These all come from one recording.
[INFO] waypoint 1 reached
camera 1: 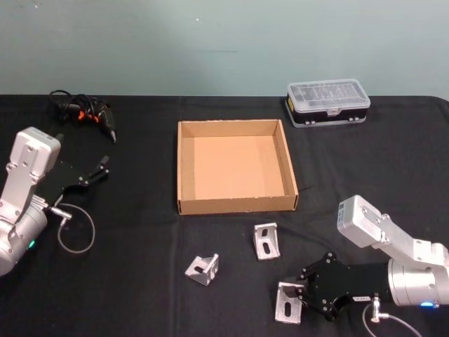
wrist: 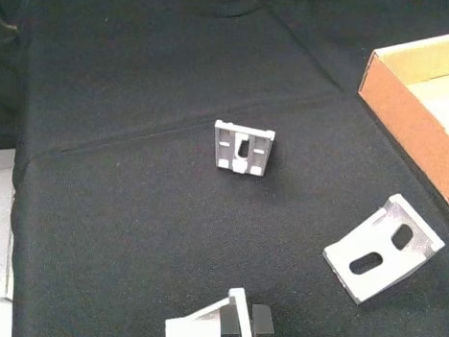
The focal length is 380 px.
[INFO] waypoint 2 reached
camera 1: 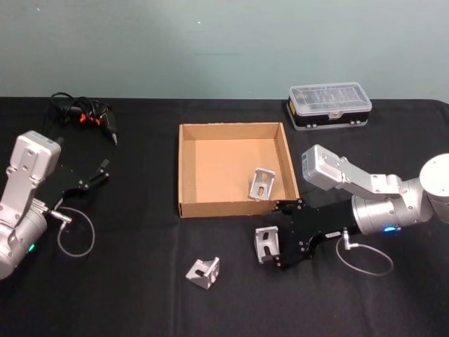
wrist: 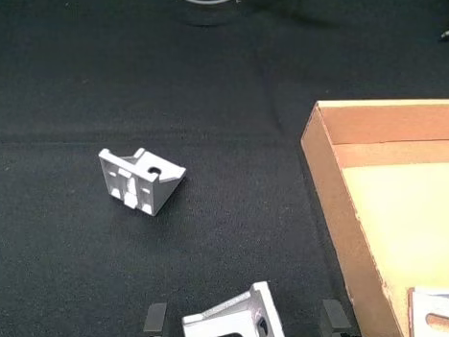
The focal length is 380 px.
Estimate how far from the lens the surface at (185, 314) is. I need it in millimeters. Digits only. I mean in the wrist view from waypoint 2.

201

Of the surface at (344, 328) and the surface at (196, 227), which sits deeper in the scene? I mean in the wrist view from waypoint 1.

surface at (196, 227)

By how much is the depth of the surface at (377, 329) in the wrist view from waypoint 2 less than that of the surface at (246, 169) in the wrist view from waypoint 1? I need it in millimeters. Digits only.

65

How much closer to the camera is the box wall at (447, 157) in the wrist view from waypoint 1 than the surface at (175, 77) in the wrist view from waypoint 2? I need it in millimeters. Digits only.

64

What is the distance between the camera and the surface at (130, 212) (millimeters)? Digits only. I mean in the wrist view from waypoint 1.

240

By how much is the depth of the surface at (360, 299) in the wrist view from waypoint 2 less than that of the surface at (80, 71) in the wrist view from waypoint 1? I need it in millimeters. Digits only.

119

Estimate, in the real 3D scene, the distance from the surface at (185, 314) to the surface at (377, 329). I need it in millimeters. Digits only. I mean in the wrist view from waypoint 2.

100

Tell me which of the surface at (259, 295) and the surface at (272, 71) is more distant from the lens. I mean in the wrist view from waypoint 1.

surface at (272, 71)

